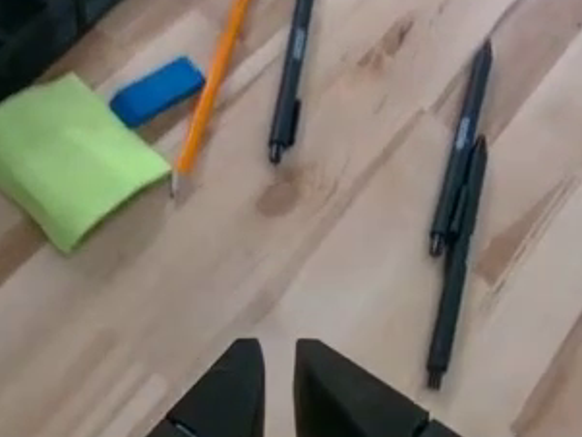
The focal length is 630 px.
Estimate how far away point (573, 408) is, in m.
0.299
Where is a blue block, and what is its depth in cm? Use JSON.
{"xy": [174, 82], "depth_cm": 32.7}
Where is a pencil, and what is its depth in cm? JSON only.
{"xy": [231, 33], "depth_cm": 34.4}
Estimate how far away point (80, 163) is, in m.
0.294
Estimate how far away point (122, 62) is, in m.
0.333
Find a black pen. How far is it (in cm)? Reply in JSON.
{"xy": [281, 140], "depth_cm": 32.2}
